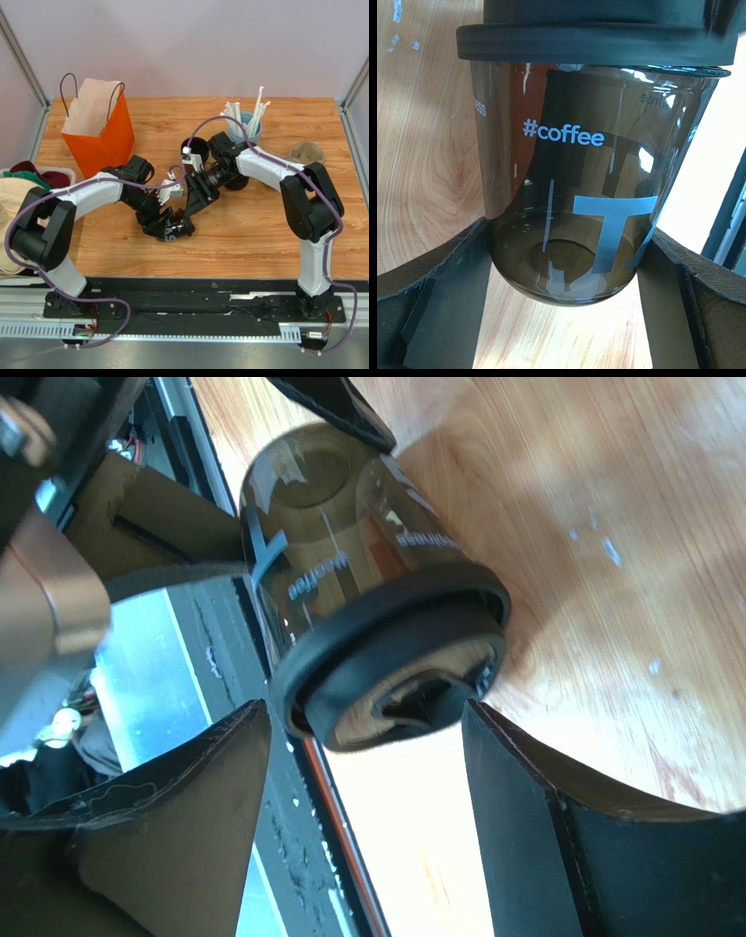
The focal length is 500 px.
Question: Estimate the camera's range to the lid located at <388, 658>. Report lengths in meters. Digits only.
Answer: 0.141

Question: The lid located at <388, 658> and the point at <521, 465>: distance (meters)? Digits only.
Answer: 0.088

Question: Estimate depth: the point at <169, 414>. Report lengths in meters. Digits only.
Answer: 0.368

Question: How far into the scene is the point at <86, 716>, counting from the camera (meters)? Digits only.
Answer: 1.002

Question: What's the distance to the point at <533, 638> from the camera position (meters)? Digits only.
Answer: 0.187

Question: Which of the point at <521, 465> and the point at <222, 745> is the camera farther from?
Answer: point at <521, 465>

Question: The point at <267, 546> and the point at <86, 716>: distance (meters)? Digits only.
Answer: 1.009

